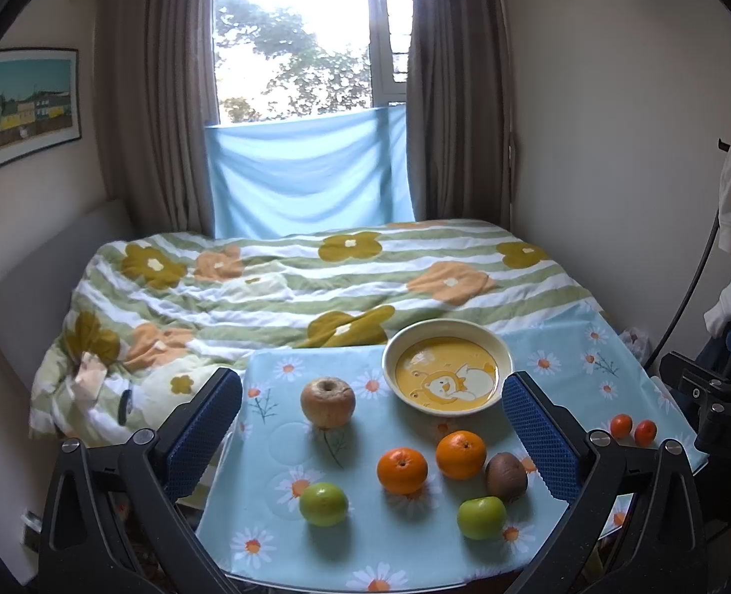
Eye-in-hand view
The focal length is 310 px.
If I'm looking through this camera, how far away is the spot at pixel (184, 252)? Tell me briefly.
I'd estimate 127.7 centimetres.
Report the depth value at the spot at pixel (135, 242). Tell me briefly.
About 106.4 centimetres.
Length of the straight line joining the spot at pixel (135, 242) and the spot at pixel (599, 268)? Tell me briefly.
About 191.4 centimetres apart.
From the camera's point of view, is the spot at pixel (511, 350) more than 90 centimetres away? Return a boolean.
false
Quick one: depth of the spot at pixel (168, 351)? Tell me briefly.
Close to 79.3 centimetres.
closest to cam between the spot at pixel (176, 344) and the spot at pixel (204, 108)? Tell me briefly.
The spot at pixel (176, 344), by the look of it.
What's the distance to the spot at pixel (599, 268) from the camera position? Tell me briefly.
It's about 93.2 centimetres away.
